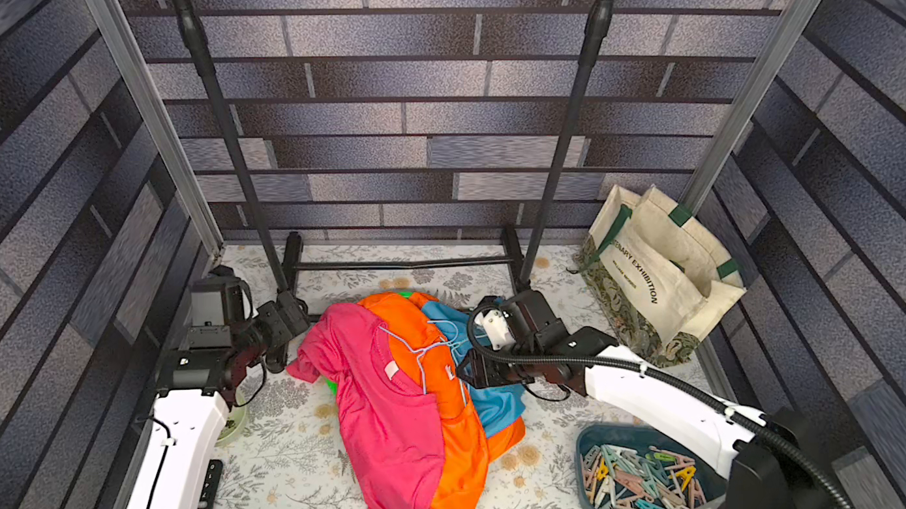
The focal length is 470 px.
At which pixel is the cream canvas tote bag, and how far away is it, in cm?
(654, 276), 92.6 cm
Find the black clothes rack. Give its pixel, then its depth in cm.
(516, 264), 115.1 cm
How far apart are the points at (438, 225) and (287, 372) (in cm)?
53.3
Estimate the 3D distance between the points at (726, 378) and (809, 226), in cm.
38.2
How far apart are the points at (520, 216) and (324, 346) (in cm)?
61.5
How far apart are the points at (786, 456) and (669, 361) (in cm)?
62.1
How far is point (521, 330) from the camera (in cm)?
67.7
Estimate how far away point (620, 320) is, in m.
1.064
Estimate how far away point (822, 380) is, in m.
0.791
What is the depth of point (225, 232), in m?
1.258
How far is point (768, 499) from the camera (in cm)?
42.0
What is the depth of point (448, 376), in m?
0.880
